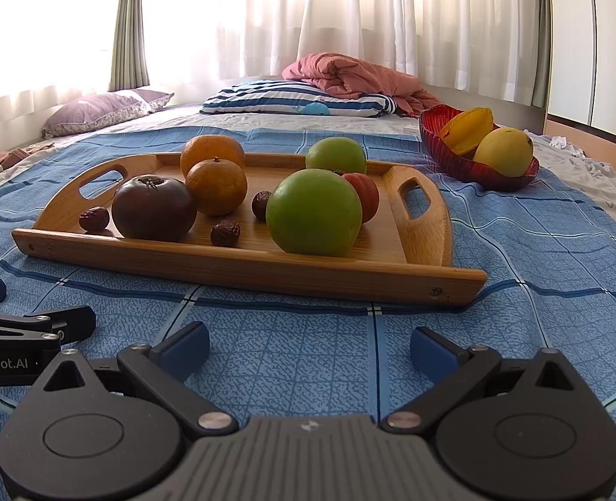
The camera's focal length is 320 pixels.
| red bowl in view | yes |
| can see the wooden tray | yes |
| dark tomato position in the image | (154, 207) |
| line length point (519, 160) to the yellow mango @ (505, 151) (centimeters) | 2.5 |
